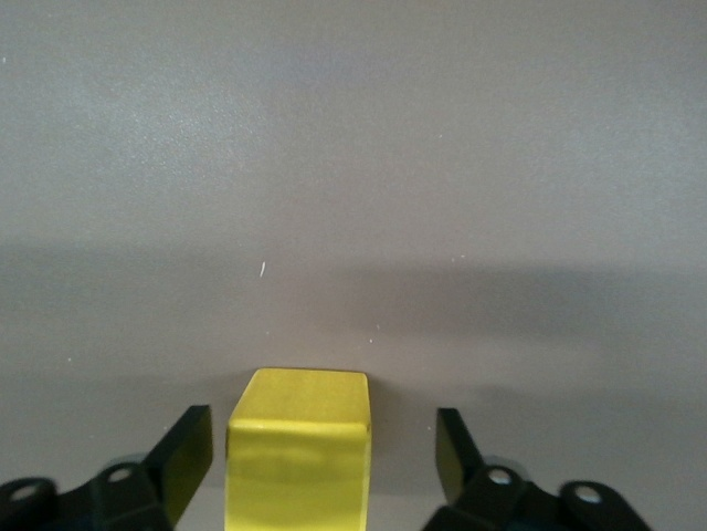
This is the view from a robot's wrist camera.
### how much to nudge the hand left or right for the yellow block
A rough figure will do. Say it as you would aloud.
left one centimetre

### How far into the scene is the yellow block, counting from the camera? A rough figure will do. Say it as you would aloud.
fifteen centimetres

